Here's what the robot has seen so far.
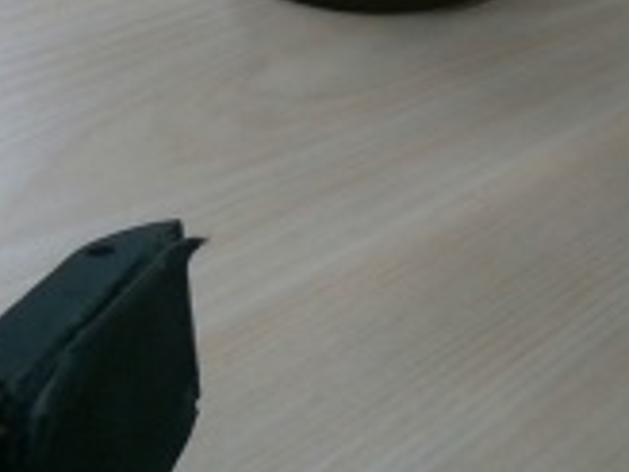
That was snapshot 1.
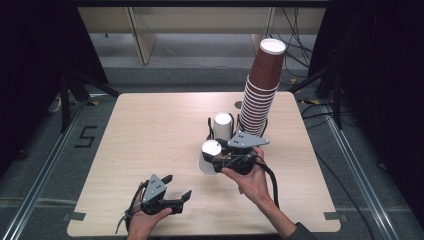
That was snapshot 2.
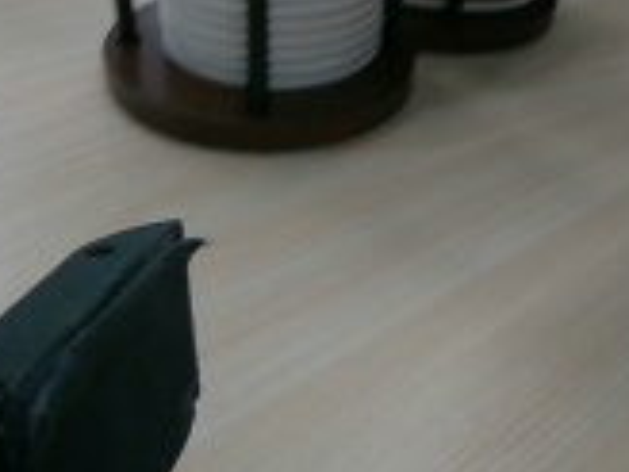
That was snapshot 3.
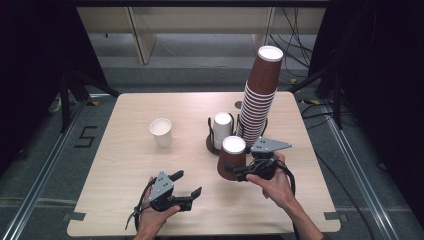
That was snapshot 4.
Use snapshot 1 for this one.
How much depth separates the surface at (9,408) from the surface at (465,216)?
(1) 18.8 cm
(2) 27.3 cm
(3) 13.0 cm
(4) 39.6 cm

3

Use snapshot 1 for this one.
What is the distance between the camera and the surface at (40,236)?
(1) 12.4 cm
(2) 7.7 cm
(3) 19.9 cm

3

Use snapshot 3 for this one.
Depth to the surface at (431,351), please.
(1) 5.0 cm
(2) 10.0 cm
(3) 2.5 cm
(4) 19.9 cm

4

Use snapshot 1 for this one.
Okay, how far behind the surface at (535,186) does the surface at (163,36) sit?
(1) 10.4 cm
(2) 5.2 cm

2

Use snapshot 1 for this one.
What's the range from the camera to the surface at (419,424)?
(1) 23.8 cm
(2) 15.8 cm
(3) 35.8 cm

2

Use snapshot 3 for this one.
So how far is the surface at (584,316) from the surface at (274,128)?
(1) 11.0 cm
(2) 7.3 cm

1

